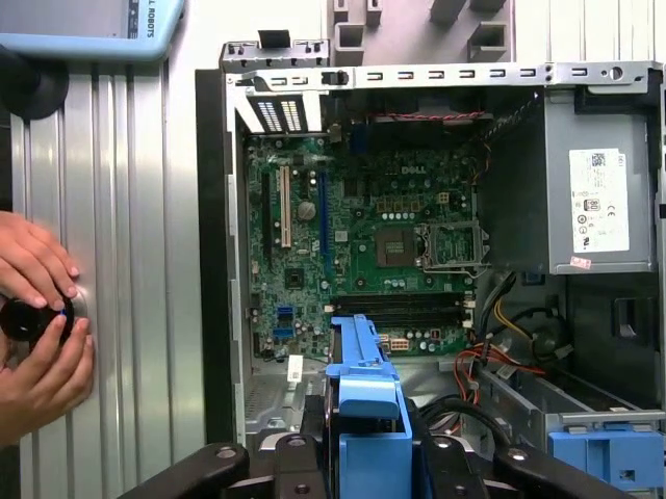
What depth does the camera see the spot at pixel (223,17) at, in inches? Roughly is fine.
18 in.
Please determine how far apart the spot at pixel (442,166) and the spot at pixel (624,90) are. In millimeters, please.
180 mm.
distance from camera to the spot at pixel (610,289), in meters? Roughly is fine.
0.38 m.
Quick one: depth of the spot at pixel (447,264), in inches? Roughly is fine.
17 in.
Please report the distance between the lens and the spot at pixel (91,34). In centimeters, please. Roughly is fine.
43 cm.
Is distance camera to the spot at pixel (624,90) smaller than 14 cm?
No.
